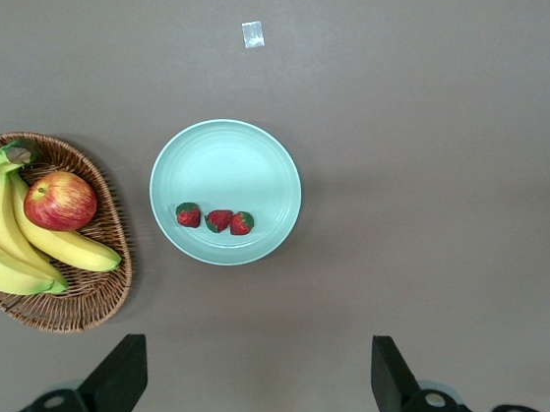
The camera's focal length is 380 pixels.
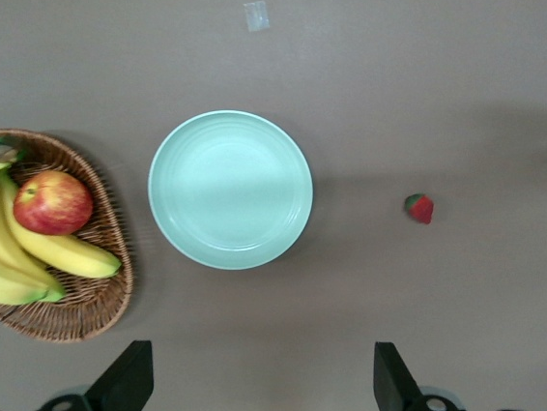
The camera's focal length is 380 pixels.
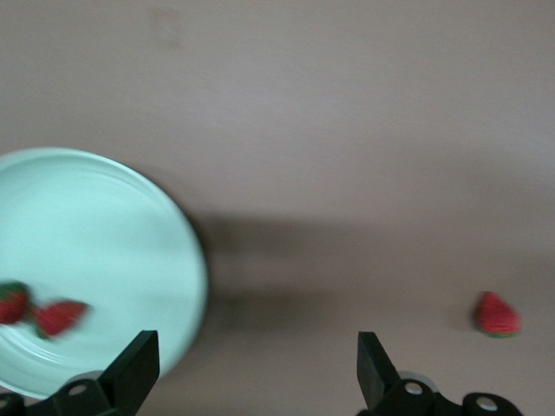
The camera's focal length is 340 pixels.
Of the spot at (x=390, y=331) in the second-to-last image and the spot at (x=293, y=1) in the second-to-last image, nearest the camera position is the spot at (x=293, y=1) in the second-to-last image.
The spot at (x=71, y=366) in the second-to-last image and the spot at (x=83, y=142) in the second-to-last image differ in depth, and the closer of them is the spot at (x=83, y=142) in the second-to-last image.
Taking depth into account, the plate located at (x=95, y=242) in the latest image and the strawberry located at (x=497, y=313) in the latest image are 0.346 m apart.
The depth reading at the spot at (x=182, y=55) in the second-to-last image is 0.442 m.
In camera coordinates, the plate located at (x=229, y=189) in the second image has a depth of 0.477 m.
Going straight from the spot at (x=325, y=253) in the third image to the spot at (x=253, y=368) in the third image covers 0.122 m.
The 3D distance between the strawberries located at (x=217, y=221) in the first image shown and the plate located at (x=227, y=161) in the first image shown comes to 0.082 m.
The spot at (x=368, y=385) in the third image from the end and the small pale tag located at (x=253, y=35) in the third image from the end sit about 0.552 m from each other.
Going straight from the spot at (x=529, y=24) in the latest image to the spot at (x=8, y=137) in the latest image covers 0.428 m.
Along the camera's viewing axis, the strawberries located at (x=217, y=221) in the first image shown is 0.512 m out.
